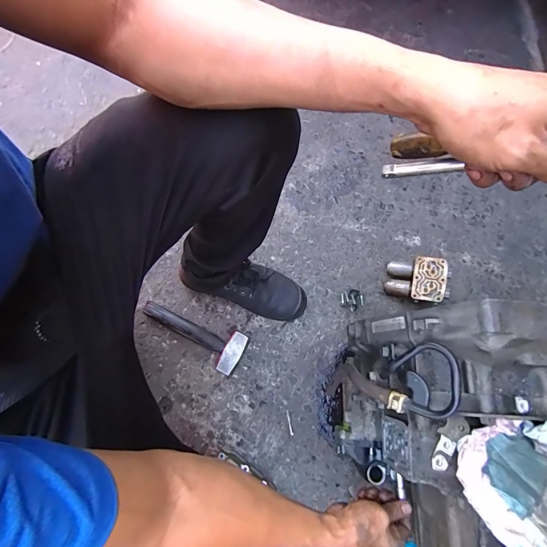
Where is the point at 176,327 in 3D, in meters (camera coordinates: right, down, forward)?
(-0.215, 0.119, 0.719)

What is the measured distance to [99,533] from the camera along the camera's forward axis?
0.815ft

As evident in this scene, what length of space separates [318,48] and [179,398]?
67.7cm

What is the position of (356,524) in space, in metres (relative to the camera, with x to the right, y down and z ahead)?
(0.114, 0.345, 0.448)

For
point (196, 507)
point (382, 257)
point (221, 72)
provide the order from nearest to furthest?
point (221, 72) → point (196, 507) → point (382, 257)

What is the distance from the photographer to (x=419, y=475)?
0.394 meters

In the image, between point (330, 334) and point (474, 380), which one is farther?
point (330, 334)

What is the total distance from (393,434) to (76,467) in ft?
1.286

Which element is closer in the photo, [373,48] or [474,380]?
[373,48]

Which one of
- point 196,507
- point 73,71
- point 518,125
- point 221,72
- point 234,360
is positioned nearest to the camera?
point 518,125

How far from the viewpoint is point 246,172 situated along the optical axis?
34.4 centimetres

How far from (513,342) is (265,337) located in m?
0.488

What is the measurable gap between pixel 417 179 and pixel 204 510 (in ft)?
2.807

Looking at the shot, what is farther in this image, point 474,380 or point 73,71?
point 73,71

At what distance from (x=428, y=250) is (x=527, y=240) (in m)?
0.253

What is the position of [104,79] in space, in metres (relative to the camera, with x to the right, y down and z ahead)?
(-0.473, -0.541, 0.911)

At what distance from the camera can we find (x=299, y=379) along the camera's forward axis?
2.353 feet

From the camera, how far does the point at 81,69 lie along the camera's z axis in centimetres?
91.5

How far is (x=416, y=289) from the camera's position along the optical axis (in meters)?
0.723

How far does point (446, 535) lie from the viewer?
42.0 centimetres

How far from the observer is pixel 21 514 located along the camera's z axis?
209mm

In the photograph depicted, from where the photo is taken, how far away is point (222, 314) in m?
0.755

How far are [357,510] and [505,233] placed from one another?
0.738 meters
